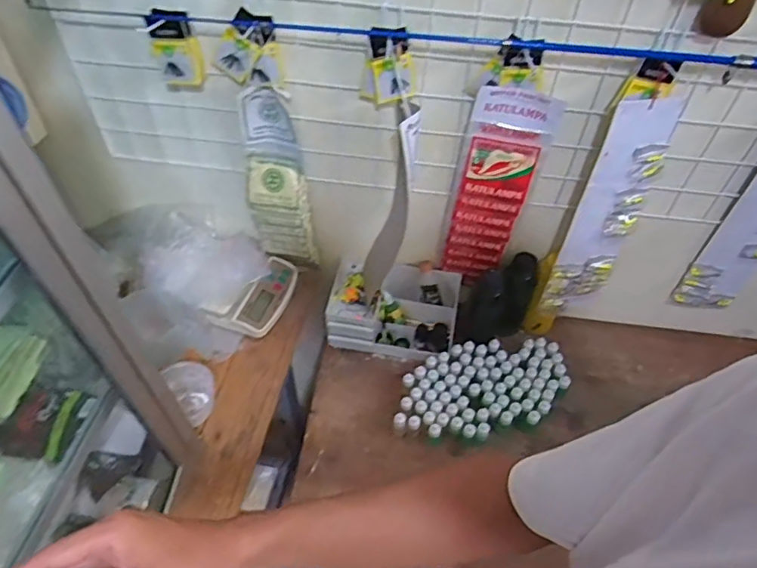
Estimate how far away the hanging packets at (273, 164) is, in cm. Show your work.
Edge pixels: (261, 83), (290, 261)
True size: about 29.4 cm
Size in pixels = sqrt((290 - 261)^2 + (261 - 83)^2) = 180 px
Focal length: about 570 px
Depth = focal length * true size / size in pixels = 570 * 29.4 / 180 = 93.1 cm
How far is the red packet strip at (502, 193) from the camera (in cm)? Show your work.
Edge pixels: (525, 89), (463, 275)
True size: about 30.9 cm
Size in pixels = sqrt((525 - 463)^2 + (275 - 89)^2) = 196 px
Depth = focal length * true size / size in pixels = 570 * 30.9 / 196 = 89.9 cm
